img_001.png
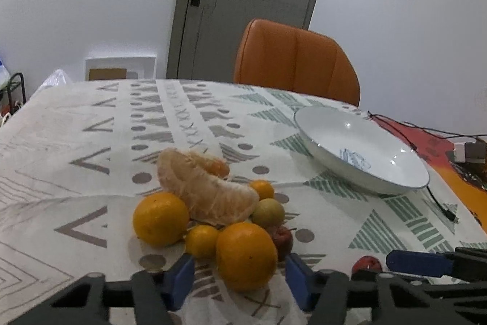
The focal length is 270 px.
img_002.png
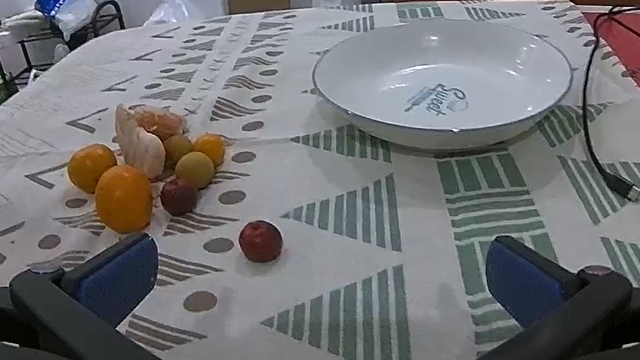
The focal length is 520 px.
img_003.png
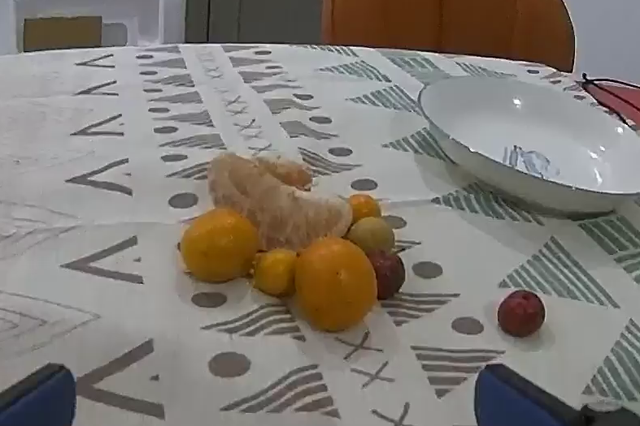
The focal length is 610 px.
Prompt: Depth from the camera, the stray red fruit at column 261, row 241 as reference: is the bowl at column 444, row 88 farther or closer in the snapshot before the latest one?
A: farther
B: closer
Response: A: farther

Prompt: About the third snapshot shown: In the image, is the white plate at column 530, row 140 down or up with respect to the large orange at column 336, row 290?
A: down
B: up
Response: B: up

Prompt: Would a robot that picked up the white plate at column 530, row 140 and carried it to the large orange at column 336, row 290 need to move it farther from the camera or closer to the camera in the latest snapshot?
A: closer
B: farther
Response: A: closer

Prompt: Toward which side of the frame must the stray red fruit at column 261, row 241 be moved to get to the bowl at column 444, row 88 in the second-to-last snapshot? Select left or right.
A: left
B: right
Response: B: right

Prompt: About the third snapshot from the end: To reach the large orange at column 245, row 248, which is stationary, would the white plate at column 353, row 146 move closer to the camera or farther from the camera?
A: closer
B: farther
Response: A: closer

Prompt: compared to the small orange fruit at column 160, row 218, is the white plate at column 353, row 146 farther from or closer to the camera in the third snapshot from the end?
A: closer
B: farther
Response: B: farther

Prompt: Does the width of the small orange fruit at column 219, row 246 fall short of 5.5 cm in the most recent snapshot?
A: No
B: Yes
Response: B: Yes

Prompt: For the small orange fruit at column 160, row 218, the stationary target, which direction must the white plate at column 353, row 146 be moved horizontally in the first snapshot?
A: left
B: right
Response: A: left

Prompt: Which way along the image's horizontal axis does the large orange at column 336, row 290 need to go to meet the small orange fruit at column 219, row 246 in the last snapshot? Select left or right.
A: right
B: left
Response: B: left

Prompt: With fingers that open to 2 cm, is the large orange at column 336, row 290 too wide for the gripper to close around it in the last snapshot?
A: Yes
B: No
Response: A: Yes

